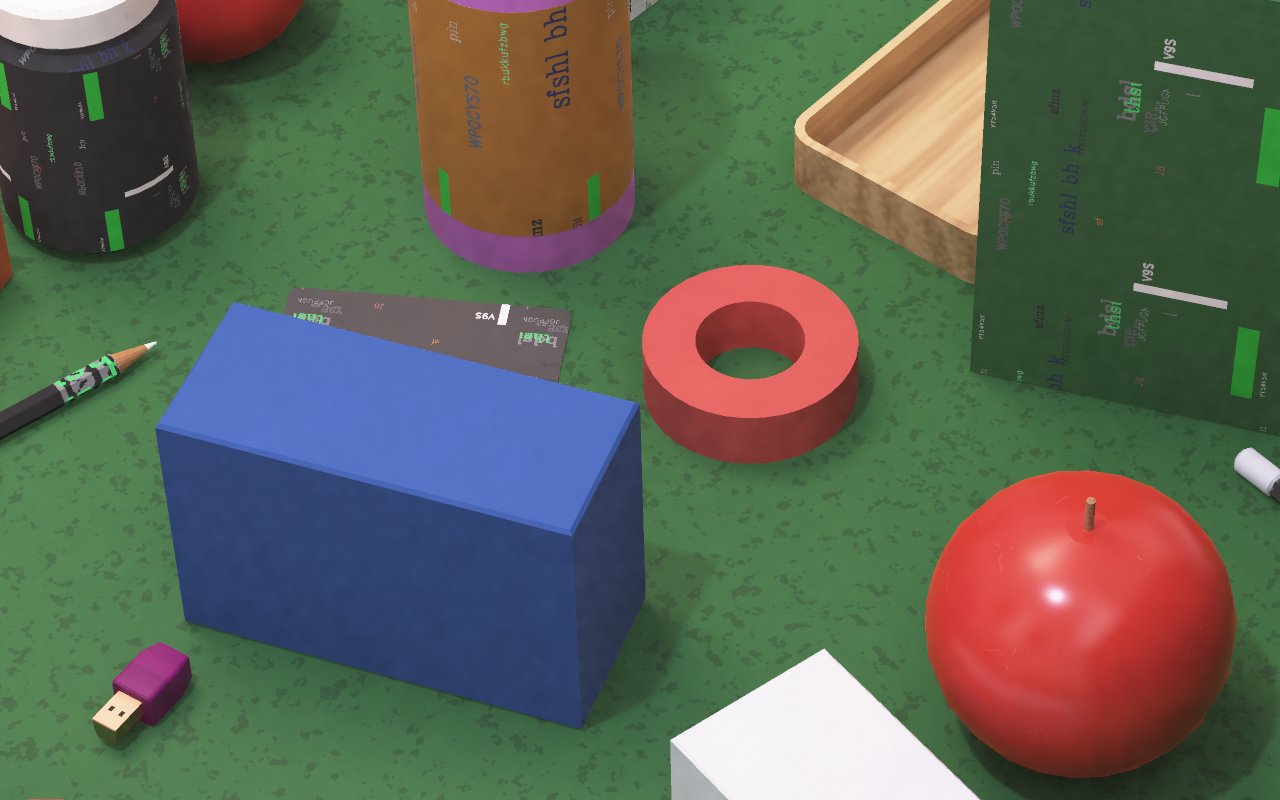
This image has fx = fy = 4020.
(1) What's the camera's distance to the block @ (406, 512)?
a. 1.638 metres
b. 3.992 metres
c. 1.050 metres
d. 2.558 metres
Solution: c.
(2) Work out how far the point at (466, 207) is from the block @ (406, 512).
a. 0.780 metres
b. 0.083 metres
c. 0.370 metres
d. 0.175 metres
Solution: d.
(3) Can you estimate how far the plug @ (144, 691) is from the point at (918, 504)?
a. 0.132 metres
b. 0.227 metres
Solution: b.
(4) What distance separates the point at (169, 8) from the camera?
a. 2.501 metres
b. 0.557 metres
c. 1.181 metres
Solution: c.
(5) what is distance of the plug @ (144, 691) to the camera
a. 0.696 metres
b. 1.695 metres
c. 1.086 metres
d. 2.644 metres
Solution: c.
